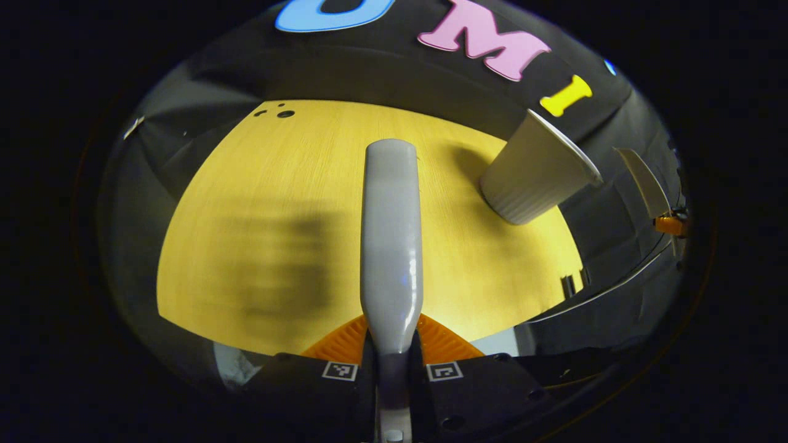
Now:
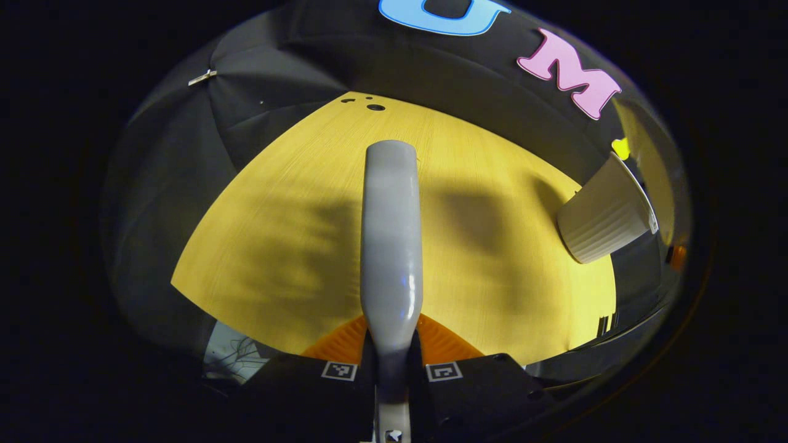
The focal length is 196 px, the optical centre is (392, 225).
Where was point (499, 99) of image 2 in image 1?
[406, 77]
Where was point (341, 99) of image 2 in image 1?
[254, 113]
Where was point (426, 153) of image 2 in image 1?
[328, 149]
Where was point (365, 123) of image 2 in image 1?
[276, 131]
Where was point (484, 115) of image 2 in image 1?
[395, 96]
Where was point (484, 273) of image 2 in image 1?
hidden
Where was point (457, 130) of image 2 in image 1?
[366, 117]
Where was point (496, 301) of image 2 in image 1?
hidden
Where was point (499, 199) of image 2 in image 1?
hidden
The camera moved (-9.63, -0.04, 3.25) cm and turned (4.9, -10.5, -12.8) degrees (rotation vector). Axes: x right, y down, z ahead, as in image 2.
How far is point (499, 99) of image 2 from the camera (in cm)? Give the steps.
Match in image 1: (406, 77)
Lens distortion: too large to triangulate
Depth by eye: about 41.5 cm
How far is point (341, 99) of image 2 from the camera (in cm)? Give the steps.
Match in image 1: (254, 113)
Lens distortion: too large to triangulate
Depth by eye: about 48.4 cm
